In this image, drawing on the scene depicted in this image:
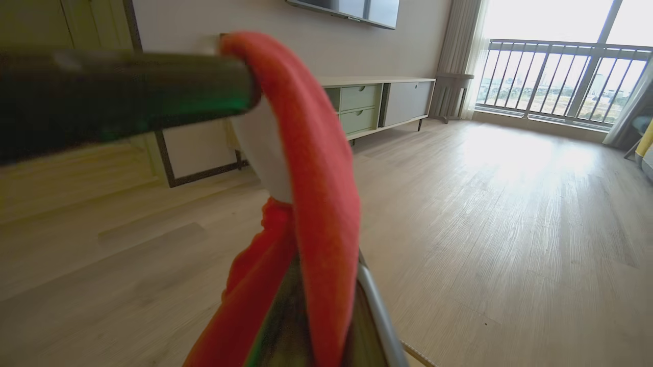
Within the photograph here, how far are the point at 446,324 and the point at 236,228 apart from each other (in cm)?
79.5

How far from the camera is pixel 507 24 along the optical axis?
10.078 feet

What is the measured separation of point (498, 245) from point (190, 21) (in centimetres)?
167.9

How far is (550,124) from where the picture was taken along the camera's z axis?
112.47 inches

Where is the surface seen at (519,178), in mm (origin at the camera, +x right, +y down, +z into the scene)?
(1253, -32, 1611)

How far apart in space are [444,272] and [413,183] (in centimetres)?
70.9

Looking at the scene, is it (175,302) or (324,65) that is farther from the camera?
(324,65)

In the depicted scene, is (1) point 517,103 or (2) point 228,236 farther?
(1) point 517,103

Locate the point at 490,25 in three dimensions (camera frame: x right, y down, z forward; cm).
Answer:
(202.2, -194.8, 303.2)

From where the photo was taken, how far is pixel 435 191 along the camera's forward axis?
4.540 ft

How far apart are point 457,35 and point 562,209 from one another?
265.4 cm

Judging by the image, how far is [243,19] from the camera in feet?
4.44

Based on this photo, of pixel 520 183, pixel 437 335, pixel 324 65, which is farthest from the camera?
pixel 324 65

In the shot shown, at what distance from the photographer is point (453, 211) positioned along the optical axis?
1205mm

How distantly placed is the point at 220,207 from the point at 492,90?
3.73 meters

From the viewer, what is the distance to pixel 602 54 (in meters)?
2.63

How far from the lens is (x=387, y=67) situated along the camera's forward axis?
2.46 metres

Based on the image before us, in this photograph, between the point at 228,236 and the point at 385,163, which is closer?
the point at 228,236

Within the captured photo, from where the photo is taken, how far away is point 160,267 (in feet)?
2.70

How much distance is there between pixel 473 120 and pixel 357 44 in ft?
7.13

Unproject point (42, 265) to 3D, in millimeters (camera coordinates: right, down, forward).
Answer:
(-964, 279, 811)

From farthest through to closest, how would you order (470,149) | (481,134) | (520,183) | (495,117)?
(495,117) → (481,134) → (470,149) → (520,183)

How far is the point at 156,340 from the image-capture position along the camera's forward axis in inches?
23.58
